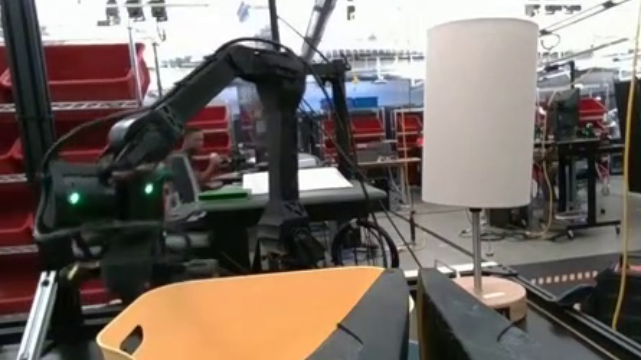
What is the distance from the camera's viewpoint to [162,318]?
536 millimetres

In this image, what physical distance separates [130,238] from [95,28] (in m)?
4.583

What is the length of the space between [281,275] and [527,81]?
0.406 metres

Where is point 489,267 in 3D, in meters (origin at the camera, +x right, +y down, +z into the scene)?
(0.302, 0.156, 0.806)

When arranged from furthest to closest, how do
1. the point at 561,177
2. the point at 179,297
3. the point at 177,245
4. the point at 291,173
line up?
1. the point at 561,177
2. the point at 177,245
3. the point at 291,173
4. the point at 179,297

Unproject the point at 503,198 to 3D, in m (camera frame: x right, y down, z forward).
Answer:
(0.248, 0.024, 0.613)

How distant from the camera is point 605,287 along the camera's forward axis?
6.825ft

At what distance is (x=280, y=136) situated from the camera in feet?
2.463

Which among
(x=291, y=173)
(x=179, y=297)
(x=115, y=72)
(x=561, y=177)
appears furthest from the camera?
(x=561, y=177)

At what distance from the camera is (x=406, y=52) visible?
5095mm

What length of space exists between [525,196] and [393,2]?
4.808m

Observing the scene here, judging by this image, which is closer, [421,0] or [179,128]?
[179,128]

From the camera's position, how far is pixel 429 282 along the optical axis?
0.298 ft

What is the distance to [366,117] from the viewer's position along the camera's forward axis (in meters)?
5.144

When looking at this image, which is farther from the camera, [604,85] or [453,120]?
[604,85]

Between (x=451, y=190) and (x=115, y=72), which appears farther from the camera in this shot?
(x=115, y=72)

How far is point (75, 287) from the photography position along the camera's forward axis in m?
0.749

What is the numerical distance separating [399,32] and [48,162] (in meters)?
4.782

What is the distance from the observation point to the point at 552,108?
178.86 inches

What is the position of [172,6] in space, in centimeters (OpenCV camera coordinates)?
(-135.6, -159.4, 453.8)

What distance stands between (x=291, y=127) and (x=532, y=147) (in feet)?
1.194

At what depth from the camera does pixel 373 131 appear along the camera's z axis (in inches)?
202.55

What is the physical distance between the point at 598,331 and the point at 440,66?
0.409 metres
